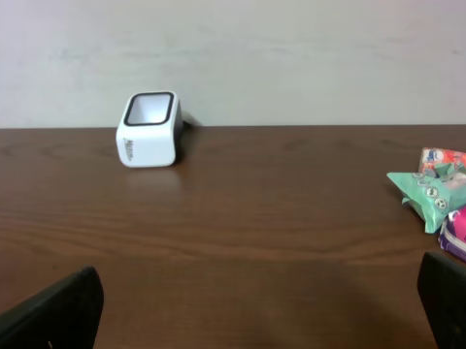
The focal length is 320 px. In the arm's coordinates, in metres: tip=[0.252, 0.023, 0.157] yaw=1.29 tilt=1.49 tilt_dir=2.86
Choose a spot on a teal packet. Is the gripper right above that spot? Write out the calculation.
Teal packet: at (436, 195)
Going straight down, the gripper lands: below the image
Gap right in the image ≈ 0.194 m
Gap up in the image ≈ 0.219 m
Image right, in the arm's axes = (cos(yaw), sin(yaw)) = (cos(1.29), sin(1.29)) = (0.277, 0.961)
Image up, in the arm's axes = (-sin(yaw), cos(yaw)) = (-0.961, 0.277)
Move = gap right × image right + gap up × image up = 0.194 × (0.277, 0.961) + 0.219 × (-0.961, 0.277) = (-0.157, 0.247) m
Target = tip + move = (0.252, 0.023) + (-0.157, 0.247) = (0.095, 0.270) m
Distance to move = √((-0.157)² + 0.247²) = 0.293 m
Lined up (within 0.02 m)? 0.293 ≥ 0.02, so no
